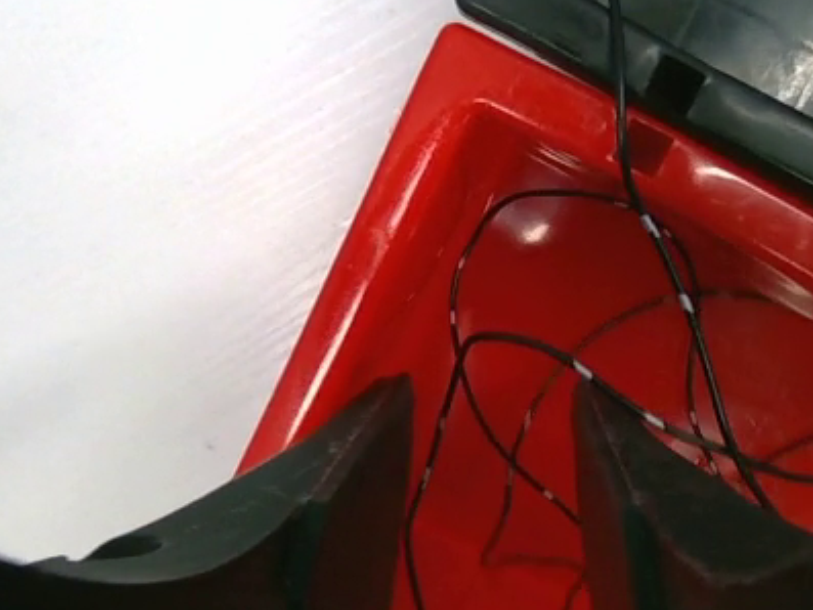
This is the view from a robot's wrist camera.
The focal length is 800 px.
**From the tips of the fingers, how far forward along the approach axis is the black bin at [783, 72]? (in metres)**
That'd be 0.072 metres.

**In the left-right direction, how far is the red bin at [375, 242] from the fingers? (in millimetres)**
Something like 16 millimetres left.

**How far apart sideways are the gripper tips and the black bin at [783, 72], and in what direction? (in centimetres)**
Looks like 6.5 centimetres right.

